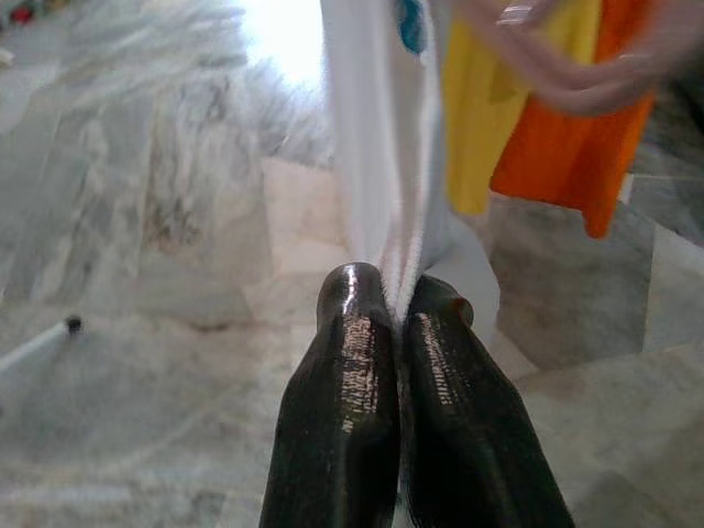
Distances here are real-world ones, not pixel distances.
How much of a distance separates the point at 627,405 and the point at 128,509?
0.873m

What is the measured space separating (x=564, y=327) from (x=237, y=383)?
63.8cm

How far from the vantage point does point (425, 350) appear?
67 mm

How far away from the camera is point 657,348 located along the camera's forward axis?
2.737 ft

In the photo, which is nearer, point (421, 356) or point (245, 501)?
point (421, 356)

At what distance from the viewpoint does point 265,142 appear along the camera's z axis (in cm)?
123.9

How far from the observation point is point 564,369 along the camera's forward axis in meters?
0.826

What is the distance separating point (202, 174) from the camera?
117.8cm

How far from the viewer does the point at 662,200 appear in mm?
1004

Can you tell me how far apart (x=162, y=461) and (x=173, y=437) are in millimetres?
41

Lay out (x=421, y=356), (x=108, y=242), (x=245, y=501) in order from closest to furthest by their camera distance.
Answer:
1. (x=421, y=356)
2. (x=245, y=501)
3. (x=108, y=242)

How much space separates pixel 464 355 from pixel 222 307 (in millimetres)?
914

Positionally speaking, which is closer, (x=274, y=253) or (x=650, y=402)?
(x=650, y=402)

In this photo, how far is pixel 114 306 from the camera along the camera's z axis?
951 mm

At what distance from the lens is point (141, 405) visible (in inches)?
32.59

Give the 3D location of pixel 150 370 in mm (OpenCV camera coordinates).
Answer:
(-398, 208, 864)

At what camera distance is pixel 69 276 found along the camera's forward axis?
1010 millimetres

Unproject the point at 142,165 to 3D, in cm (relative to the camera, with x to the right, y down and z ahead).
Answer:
(-58.4, -26.8, 122.4)

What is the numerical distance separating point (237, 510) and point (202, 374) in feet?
0.828

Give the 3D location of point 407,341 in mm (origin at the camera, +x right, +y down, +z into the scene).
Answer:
(8, 12, 71)

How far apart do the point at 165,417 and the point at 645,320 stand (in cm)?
92.6

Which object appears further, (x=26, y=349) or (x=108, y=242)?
(x=108, y=242)

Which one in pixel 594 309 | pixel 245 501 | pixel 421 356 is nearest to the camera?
pixel 421 356
